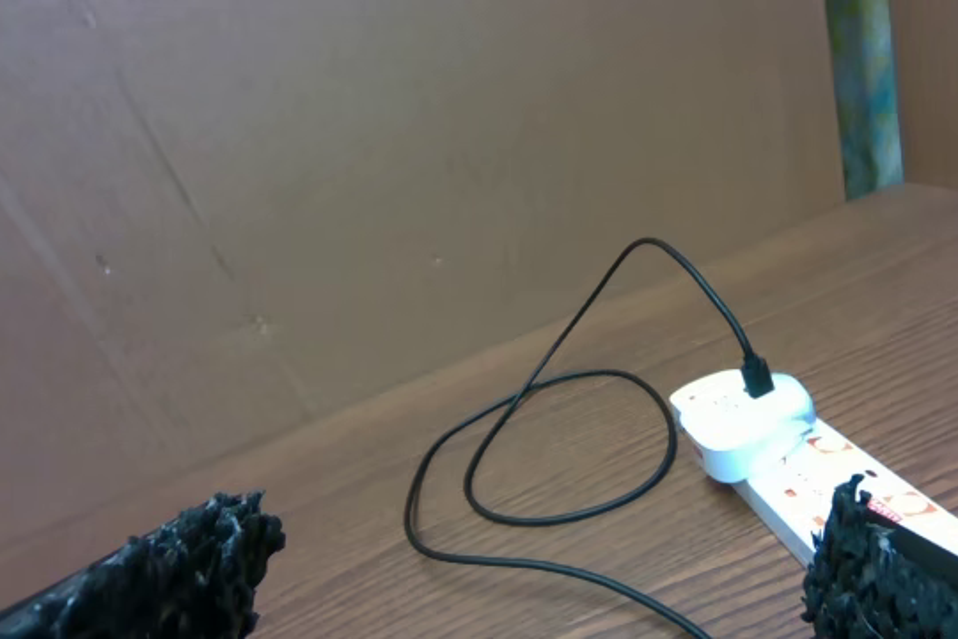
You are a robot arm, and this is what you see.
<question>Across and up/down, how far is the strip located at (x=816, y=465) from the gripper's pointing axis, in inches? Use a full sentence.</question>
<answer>It's 5.6 inches right and 5.0 inches down in the gripper's frame.</answer>
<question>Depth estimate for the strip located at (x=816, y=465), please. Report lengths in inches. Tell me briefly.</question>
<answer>Close to 11.9 inches.</answer>
